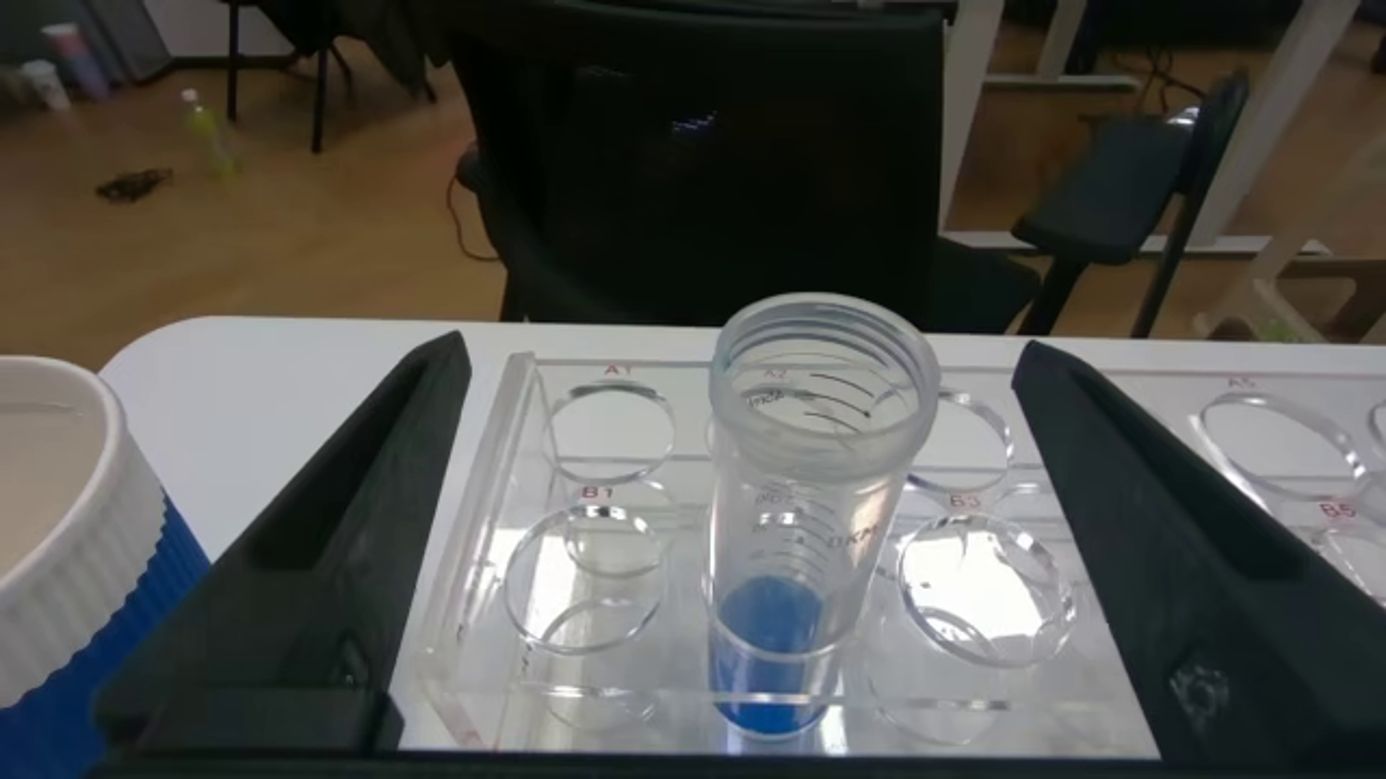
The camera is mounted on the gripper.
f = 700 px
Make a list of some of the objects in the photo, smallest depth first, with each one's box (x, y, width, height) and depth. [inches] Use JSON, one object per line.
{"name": "blue and white cup", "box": [0, 357, 208, 420], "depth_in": 4.7}
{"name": "black chair", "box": [1011, 71, 239, 267], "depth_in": 17.9}
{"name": "black chair", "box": [437, 0, 603, 333], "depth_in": 18.3}
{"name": "plastic bottle", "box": [182, 89, 56, 88], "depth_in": 69.6}
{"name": "plastic bottle", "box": [43, 24, 67, 78], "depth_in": 83.3}
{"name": "white paper cup", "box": [22, 61, 49, 49], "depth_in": 84.9}

